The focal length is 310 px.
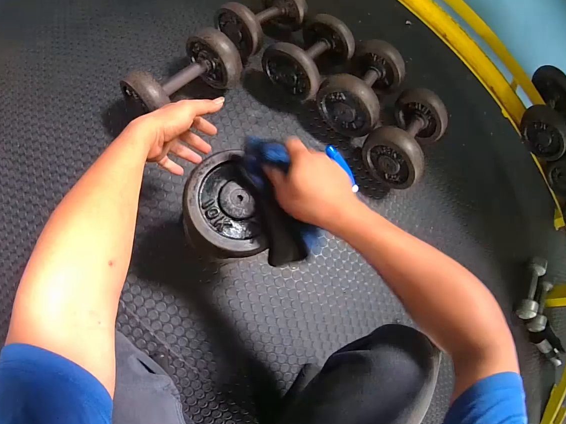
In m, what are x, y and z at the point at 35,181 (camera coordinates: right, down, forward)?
(-0.511, -0.057, 0.489)

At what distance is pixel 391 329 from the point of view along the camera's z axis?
317mm

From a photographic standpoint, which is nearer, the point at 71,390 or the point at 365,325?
the point at 71,390

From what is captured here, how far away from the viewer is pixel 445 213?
0.780m

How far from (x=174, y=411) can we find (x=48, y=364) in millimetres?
156

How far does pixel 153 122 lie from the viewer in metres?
0.311

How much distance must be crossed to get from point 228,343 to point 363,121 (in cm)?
53.0

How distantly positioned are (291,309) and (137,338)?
30.6 centimetres

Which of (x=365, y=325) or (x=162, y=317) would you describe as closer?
(x=162, y=317)

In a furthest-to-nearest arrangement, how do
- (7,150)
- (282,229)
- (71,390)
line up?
(7,150) → (282,229) → (71,390)

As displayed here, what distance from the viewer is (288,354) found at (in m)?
0.586

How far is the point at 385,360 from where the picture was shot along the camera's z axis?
0.938 feet

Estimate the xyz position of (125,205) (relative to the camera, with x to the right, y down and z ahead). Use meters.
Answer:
(-0.132, -0.004, 0.237)

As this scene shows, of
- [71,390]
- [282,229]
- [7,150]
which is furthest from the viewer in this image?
[7,150]

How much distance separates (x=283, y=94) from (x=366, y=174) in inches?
10.71

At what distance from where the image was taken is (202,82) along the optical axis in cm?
63.5

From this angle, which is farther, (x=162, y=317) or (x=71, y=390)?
(x=162, y=317)

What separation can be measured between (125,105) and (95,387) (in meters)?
0.606

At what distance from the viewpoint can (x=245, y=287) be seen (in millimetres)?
584

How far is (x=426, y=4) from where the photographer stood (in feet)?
2.043

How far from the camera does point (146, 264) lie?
0.533m

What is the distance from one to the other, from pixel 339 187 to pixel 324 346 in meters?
0.423

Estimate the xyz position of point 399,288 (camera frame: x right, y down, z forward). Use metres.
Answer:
(0.121, 0.077, 0.293)
